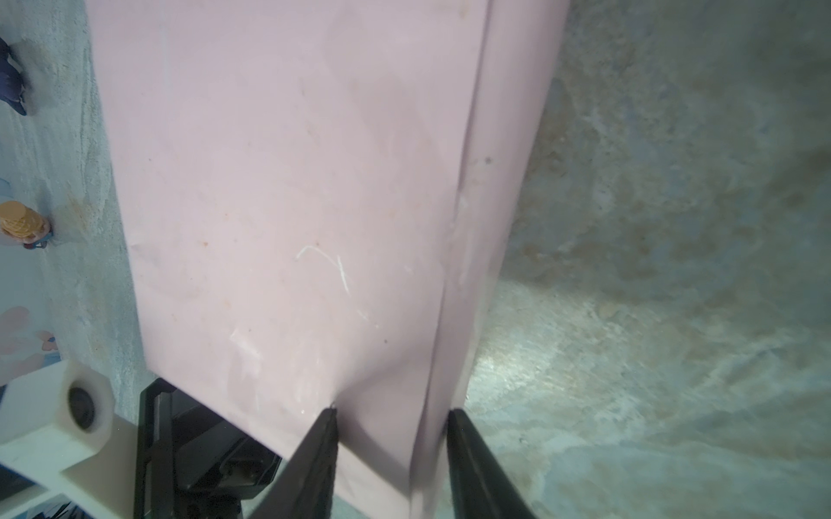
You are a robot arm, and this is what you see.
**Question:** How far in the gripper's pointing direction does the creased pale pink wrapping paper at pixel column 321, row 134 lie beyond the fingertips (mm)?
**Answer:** approx. 18 mm

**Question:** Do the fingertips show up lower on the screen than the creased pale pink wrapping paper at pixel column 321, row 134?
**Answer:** yes

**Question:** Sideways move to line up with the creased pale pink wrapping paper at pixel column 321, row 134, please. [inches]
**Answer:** left 0.8 in

